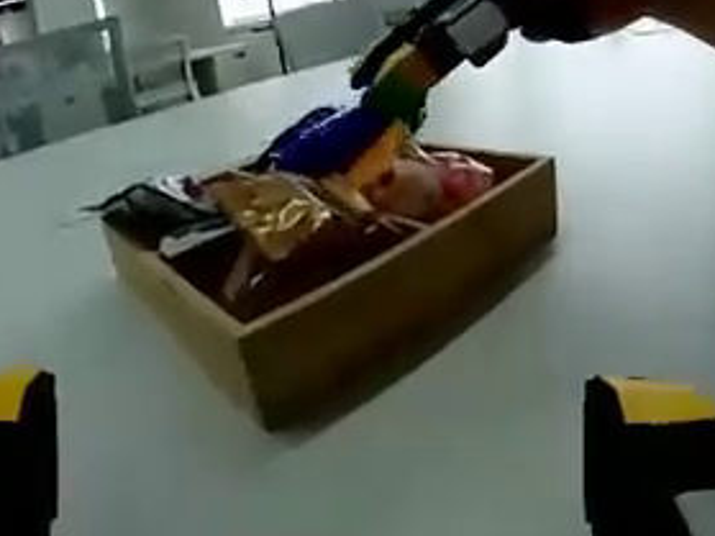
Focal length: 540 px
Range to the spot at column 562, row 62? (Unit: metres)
0.793 metres from the camera.

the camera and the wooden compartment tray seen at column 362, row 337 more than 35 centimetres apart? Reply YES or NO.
NO

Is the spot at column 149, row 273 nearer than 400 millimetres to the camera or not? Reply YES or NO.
YES

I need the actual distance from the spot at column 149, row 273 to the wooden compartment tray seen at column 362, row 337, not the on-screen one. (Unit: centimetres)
Roughly 11.4 centimetres in a straight line.

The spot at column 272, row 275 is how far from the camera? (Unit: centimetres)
Depth: 21.7 centimetres.

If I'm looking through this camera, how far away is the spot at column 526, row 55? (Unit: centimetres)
88.7 centimetres.

